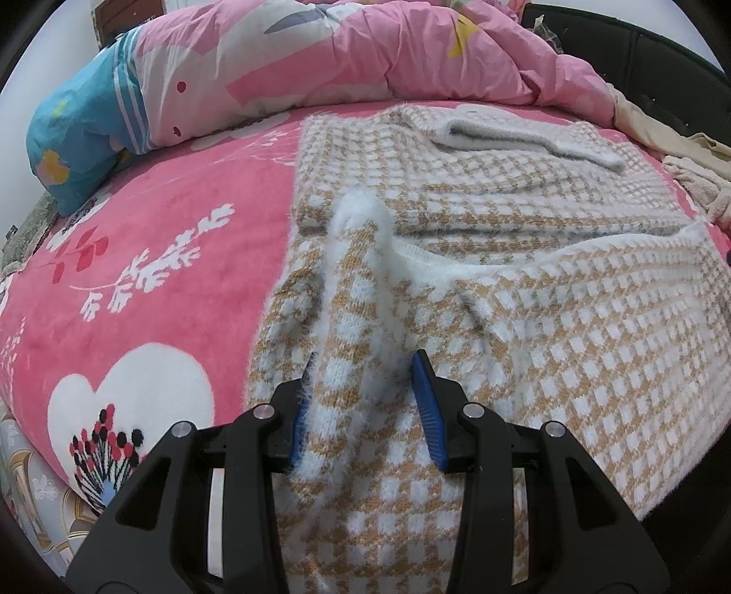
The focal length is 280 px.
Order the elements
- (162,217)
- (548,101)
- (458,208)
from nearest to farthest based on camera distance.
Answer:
1. (458,208)
2. (162,217)
3. (548,101)

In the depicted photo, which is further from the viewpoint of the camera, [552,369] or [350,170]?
[350,170]

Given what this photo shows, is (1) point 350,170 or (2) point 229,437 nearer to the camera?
(2) point 229,437

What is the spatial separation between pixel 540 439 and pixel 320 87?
0.481 metres

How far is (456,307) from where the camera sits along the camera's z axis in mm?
114

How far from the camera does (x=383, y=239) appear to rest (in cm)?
10.3

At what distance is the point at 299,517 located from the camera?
0.064 metres

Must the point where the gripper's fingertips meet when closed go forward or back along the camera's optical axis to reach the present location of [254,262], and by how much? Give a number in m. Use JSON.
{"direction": "forward", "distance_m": 0.043}

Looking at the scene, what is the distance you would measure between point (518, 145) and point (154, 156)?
2.064 feet

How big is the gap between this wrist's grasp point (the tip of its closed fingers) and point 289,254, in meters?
0.071

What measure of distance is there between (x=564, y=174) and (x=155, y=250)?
13.41 inches

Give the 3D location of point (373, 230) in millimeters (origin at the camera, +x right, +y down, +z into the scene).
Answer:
(2, -22, 100)

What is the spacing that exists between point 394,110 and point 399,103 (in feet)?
0.533

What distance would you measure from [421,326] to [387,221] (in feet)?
0.145

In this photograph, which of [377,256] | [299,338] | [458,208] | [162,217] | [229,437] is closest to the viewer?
[229,437]

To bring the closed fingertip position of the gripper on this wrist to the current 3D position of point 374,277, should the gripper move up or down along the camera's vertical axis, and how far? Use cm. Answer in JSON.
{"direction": "up", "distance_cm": 4.0}

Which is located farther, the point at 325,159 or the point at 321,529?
the point at 325,159

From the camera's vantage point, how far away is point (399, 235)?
0.142 metres

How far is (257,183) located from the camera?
23.5cm

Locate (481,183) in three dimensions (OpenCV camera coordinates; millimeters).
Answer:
(74, -70, 163)

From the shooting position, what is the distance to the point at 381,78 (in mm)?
354

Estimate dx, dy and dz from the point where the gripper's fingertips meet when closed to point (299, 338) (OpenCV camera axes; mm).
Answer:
(-29, -14, -10)

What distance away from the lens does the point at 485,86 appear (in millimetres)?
358

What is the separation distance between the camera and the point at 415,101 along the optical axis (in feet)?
1.279

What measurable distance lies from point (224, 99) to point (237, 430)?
0.477m

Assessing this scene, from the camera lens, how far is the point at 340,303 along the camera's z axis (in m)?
0.086

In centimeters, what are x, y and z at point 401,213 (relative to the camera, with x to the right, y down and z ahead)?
(1.8, -4.0, 14.0)
